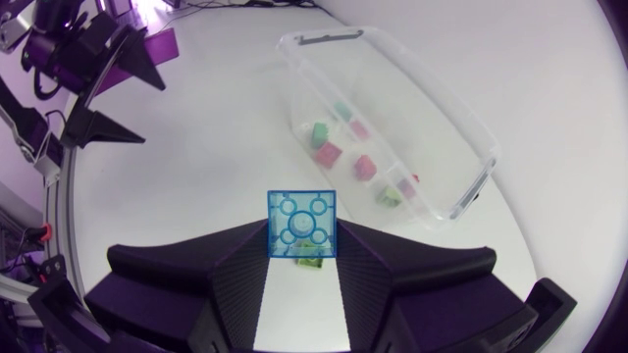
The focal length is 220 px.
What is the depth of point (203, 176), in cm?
32.7
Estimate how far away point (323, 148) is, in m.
0.306
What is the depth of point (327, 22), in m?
0.675
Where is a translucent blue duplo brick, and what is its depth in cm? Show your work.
Position in the image: (301, 225)
Opposite edges: (302, 190), (302, 258)
Size in pixels = 258 − 190 = 68 px
Real size ≈ 3.1 cm
Distance = focal length × real size / size in pixels = 220 × 3.1 / 68 = 10.0 cm
